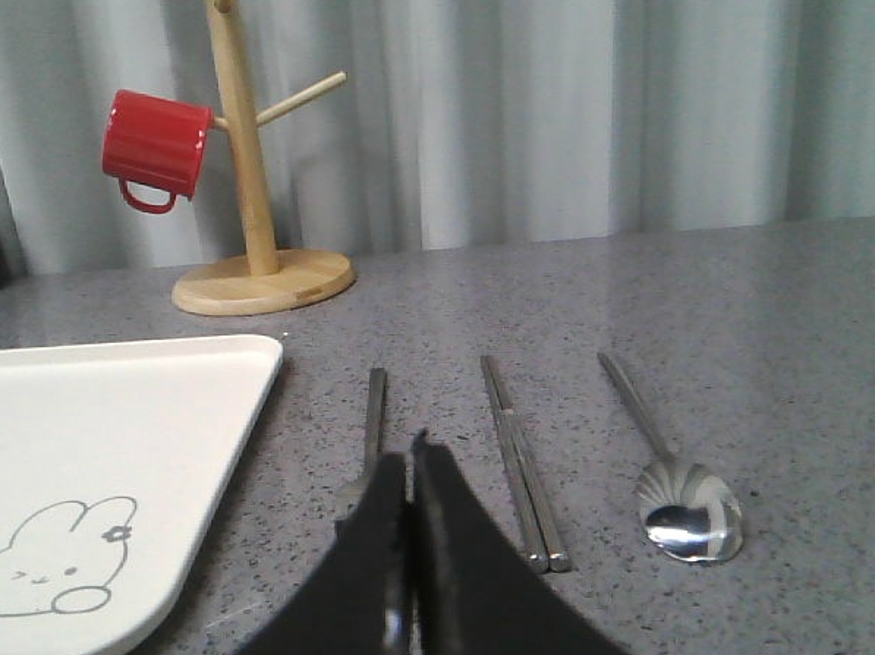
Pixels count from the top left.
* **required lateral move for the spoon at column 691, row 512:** right
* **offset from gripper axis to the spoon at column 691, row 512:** right 10.6 centimetres; down 10.0 centimetres
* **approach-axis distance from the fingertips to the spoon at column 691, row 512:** 13.4 centimetres
